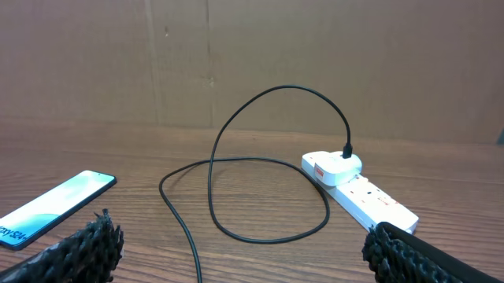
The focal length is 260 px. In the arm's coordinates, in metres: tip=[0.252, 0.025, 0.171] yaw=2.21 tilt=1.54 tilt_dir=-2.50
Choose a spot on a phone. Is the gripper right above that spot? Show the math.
Phone: at (27, 223)
Spot straight below the gripper: below the image
Error right in the image ≈ -0.295 m
Error up in the image ≈ 0.180 m
Image right, in the arm's axes = (cos(yaw), sin(yaw)) = (cos(2.21), sin(2.21)) = (-0.597, 0.803)
Image up, in the arm's axes = (-sin(yaw), cos(yaw)) = (-0.803, -0.597)
Move = error right · image right + error up · image up = -0.295 · (-0.597, 0.803) + 0.180 · (-0.803, -0.597) = (0.032, -0.344) m
Target = tip + move = (0.252, 0.025) + (0.032, -0.344) = (0.284, -0.319) m
Length of the move = √(0.032² + (-0.344)²) = 0.345 m
Lined up (within 0.02 m)? 0.345 ≥ 0.02, so no
